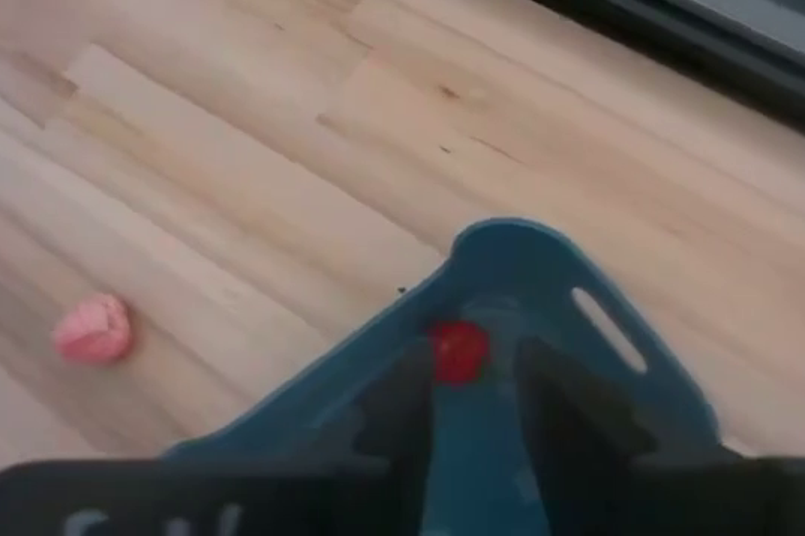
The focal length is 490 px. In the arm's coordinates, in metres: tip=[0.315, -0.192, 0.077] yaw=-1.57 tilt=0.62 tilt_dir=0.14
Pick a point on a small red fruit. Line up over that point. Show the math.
Small red fruit: pixel (459, 352)
Spot straight below the gripper: (484, 370)
Gap right in the image ~ -0.009 m
Gap up in the image ~ 0.006 m
Image right, in the arm's axes = (cos(yaw), sin(yaw)) = (cos(-1.57), sin(-1.57)) = (0.001, -1.000)
Image up, in the arm's axes = (-sin(yaw), cos(yaw)) = (1.000, 0.001)
Move = gap right * image right + gap up * image up = -0.009 * (0.001, -1.000) + 0.006 * (1.000, 0.001) = (0.006, 0.009) m
Goal = tip + move = (0.315, -0.192) + (0.006, 0.009) = (0.321, -0.183) m
Distance to move = sqrt(0.006**2 + 0.009**2) = 0.011 m
Lined up to begin with (within 0.02 m)? 0.011 < 0.02, so yes
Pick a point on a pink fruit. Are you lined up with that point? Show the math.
Pink fruit: pixel (93, 327)
Spot straight below the gripper: (484, 370)
Gap right in the image ~ -0.161 m
Gap up in the image ~ 0.018 m
Image right, in the arm's axes = (cos(yaw), sin(yaw)) = (cos(-1.57), sin(-1.57)) = (0.001, -1.000)
Image up, in the arm's axes = (-sin(yaw), cos(yaw)) = (1.000, 0.001)
Move = gap right * image right + gap up * image up = -0.161 * (0.001, -1.000) + 0.018 * (1.000, 0.001) = (0.018, 0.161) m
Goal = tip + move = (0.315, -0.192) + (0.018, 0.161) = (0.333, -0.031) m
Distance to move = sqrt(0.018**2 + 0.161**2) = 0.162 m
Lined up (within 0.02 m)? 0.162 >= 0.02, so no
